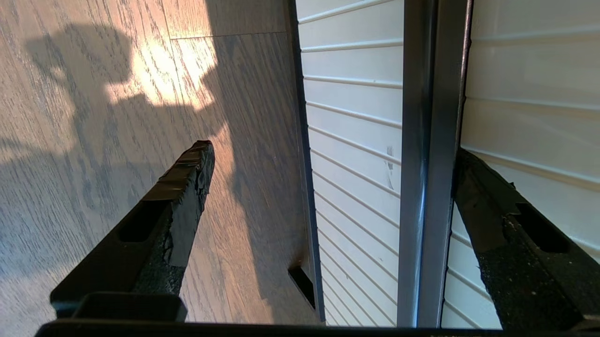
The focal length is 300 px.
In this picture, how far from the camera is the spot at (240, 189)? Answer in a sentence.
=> The spot at (240, 189) sits 38.4 centimeters from the camera.
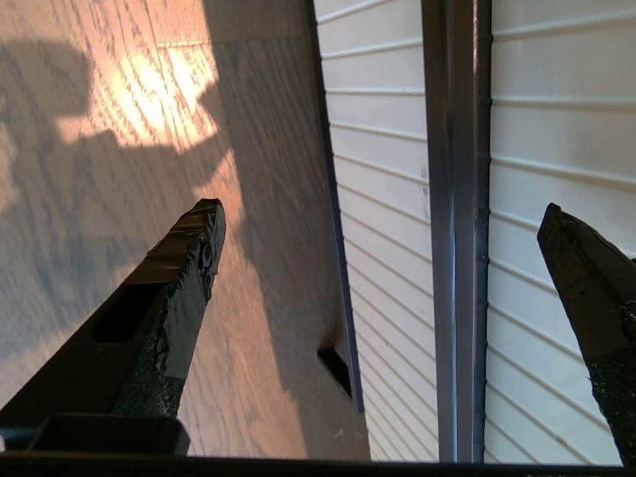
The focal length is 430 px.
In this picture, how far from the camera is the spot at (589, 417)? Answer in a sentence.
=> The spot at (589, 417) sits 14.0 centimeters from the camera.
